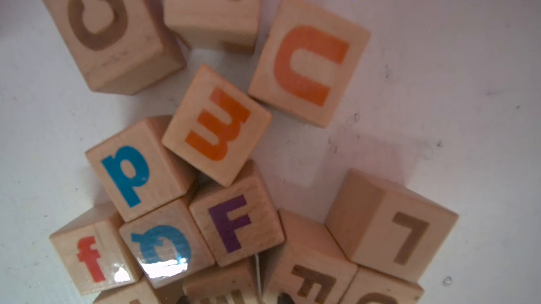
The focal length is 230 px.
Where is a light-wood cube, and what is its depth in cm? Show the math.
Location: (315, 44)
Endpoints: (266, 42), (349, 81)
Apparent span = √((349 - 266)² + (81 - 42)²) = 92 px
Real span ≈ 2.9 cm
Distance from the camera = focal length × real span / apparent span = 230 × 2.9 / 92 = 7.2 cm
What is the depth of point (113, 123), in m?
0.110
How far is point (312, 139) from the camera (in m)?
0.107
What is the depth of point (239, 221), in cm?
8.8
